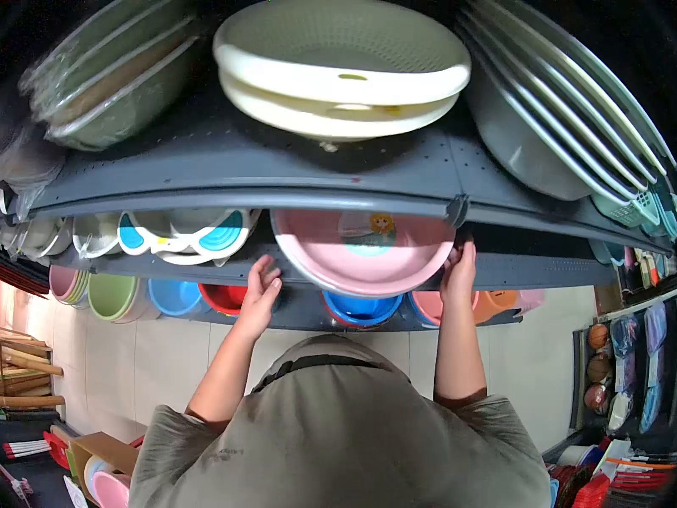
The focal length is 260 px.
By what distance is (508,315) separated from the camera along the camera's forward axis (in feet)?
4.73

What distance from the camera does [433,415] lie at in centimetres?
25.6

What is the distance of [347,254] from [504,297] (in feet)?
3.43

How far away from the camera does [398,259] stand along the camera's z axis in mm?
594

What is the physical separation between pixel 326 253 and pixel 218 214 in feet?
0.88

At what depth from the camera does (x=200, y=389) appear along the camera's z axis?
0.36 m

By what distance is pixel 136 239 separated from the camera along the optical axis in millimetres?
368

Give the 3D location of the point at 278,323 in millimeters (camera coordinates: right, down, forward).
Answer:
(-317, 370, 1334)

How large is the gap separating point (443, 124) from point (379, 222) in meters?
0.35

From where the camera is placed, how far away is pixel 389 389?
30.9cm

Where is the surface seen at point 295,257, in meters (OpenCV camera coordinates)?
(-0.074, 0.006, 0.452)

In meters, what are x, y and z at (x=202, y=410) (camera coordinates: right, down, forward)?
(-0.223, 0.258, 0.331)

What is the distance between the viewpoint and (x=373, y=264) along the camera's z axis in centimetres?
59.1

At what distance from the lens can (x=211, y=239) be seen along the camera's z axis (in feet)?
1.26

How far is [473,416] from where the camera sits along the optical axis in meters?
0.27
